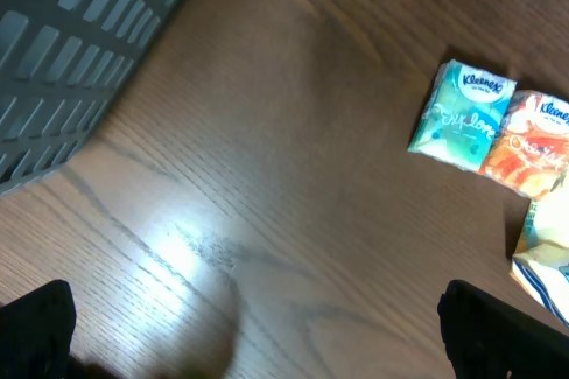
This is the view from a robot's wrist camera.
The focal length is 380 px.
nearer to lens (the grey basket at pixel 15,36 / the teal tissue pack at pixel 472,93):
The grey basket.
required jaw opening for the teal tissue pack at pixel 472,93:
5 centimetres.
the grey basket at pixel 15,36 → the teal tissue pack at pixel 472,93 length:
29 centimetres.
